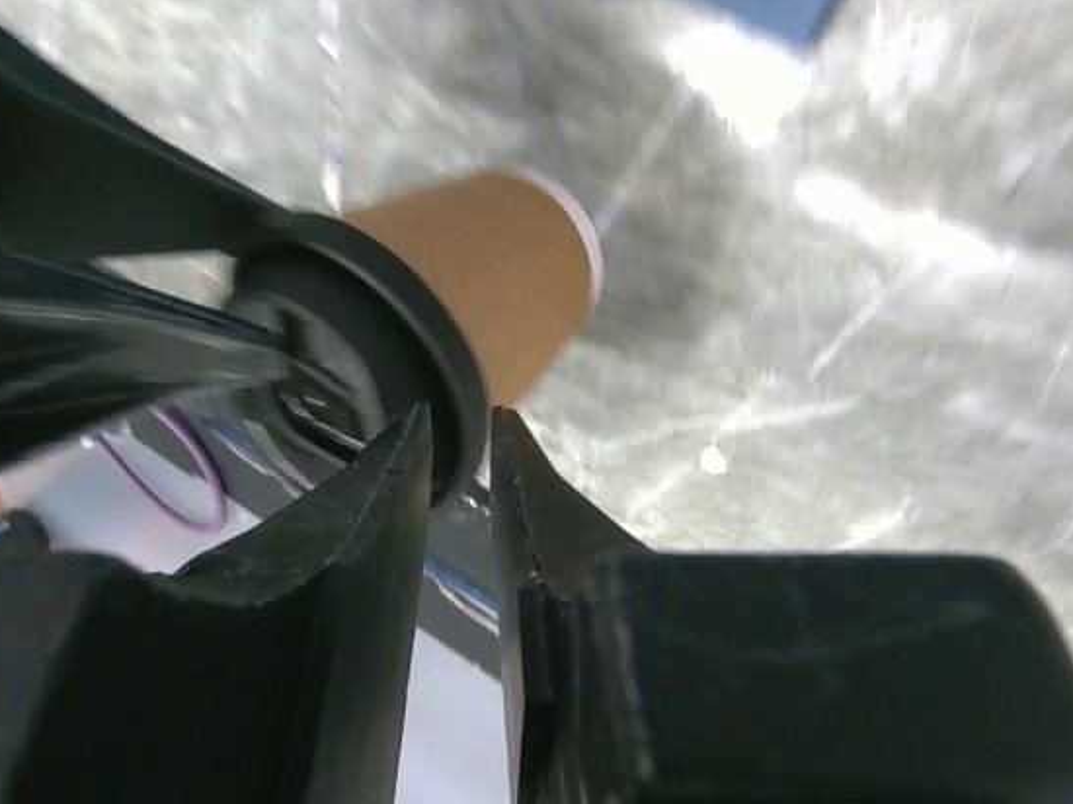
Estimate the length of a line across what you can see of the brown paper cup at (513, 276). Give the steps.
Actual size ≈ 5.9 cm
Edges: (439, 184), (566, 342)
Size in pixels = √((566 − 439)² + (342 − 184)²) = 203 px
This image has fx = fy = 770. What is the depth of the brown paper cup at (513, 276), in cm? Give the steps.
Distance = focal length × actual size ÷ size in pixels = 770 × 5.9 ÷ 203 = 22.4 cm
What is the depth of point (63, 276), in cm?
15.3
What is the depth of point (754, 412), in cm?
24.3
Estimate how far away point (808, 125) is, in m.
0.195
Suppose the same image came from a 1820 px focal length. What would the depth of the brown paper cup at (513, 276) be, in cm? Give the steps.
Distance = focal length × actual size ÷ size in pixels = 1820 × 5.9 ÷ 203 = 52.9 cm
